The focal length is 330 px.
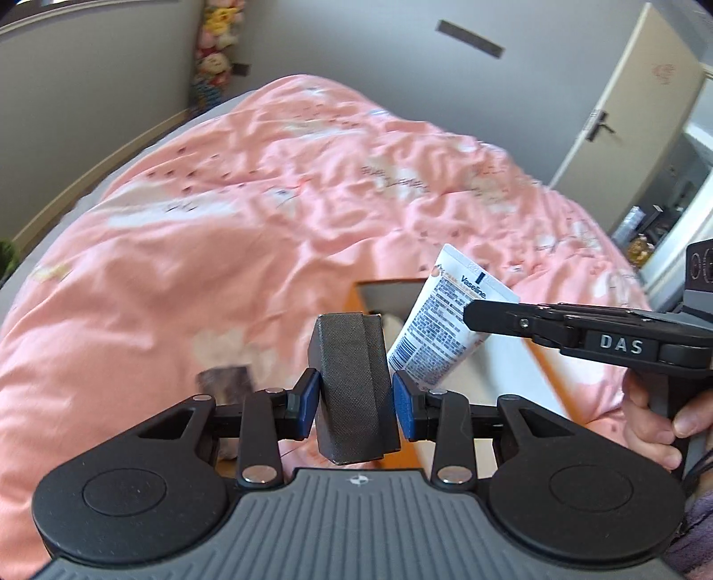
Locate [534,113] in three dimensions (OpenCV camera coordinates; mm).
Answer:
(1144, -1197, 1695)

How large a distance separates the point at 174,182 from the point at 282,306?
328 mm

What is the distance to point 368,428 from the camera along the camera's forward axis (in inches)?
5.32

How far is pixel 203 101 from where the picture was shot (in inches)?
68.23

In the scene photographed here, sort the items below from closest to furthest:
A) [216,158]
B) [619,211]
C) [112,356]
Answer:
[112,356] < [216,158] < [619,211]

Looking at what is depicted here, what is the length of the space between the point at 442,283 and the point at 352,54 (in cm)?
209.0

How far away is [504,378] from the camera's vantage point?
0.440 meters

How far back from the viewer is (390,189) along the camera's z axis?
73.0cm

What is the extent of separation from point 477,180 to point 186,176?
802 mm

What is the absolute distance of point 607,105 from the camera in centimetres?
144.8

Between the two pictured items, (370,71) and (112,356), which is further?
(370,71)

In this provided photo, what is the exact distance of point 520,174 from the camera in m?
1.164

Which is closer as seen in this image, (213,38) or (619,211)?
(213,38)

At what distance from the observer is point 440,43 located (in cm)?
153.0

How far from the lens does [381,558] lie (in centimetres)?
3.9

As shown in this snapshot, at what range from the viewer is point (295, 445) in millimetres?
294

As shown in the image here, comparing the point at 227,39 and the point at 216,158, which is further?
the point at 227,39

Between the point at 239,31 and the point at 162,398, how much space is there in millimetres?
2279

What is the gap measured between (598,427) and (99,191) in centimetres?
100.5

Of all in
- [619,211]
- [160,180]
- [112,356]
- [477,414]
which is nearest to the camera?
[477,414]

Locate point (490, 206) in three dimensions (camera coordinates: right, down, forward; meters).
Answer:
(0.389, -0.268, 0.897)

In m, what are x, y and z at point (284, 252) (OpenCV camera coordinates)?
(-0.102, -0.063, 0.454)

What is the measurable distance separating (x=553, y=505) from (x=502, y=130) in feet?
7.580
